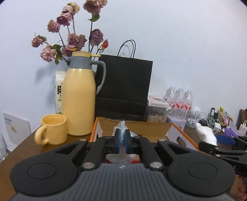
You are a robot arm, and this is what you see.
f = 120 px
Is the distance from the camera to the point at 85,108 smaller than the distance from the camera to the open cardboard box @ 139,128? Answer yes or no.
Yes

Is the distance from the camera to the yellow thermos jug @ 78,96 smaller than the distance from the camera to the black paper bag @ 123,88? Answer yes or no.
Yes

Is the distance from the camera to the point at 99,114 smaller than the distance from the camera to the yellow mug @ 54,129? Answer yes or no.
No

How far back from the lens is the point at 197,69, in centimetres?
60.5 cm

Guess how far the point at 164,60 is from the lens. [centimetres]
59.3 cm

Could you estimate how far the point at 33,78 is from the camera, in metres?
0.593 m

